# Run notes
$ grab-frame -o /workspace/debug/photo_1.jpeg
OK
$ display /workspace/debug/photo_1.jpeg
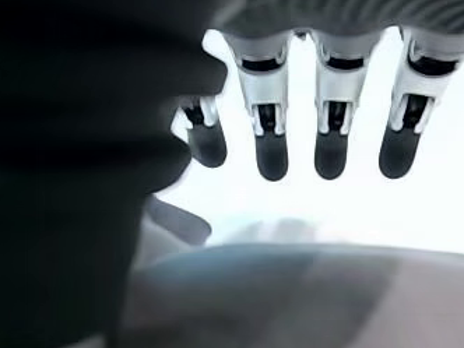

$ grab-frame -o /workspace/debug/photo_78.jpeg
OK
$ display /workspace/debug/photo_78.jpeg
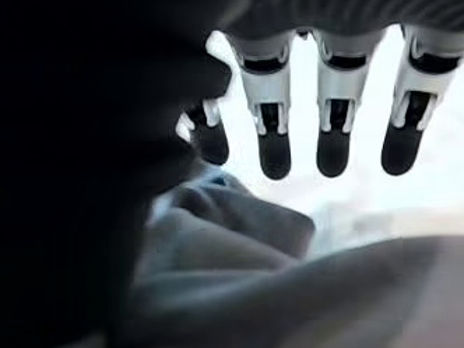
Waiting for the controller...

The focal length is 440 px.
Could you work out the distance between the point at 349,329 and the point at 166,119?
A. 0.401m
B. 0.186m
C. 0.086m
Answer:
C.
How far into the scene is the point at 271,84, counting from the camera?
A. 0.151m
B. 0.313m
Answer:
A.
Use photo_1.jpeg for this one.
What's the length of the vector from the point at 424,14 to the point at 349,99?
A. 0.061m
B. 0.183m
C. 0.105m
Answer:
A.
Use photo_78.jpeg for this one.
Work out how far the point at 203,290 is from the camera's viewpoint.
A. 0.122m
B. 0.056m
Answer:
A.
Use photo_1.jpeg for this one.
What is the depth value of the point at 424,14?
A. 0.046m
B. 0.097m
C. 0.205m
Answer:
B.
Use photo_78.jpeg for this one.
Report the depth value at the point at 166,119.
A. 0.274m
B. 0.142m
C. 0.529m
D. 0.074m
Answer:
D.
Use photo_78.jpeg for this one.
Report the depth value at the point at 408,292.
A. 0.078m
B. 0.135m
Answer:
B.
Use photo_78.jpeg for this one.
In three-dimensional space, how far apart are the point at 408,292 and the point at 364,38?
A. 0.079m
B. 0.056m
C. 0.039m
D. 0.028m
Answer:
A.
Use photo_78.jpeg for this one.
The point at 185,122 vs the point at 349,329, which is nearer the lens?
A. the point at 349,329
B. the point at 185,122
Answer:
A.
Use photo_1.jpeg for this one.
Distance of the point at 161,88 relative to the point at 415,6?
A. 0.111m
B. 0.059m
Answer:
B.
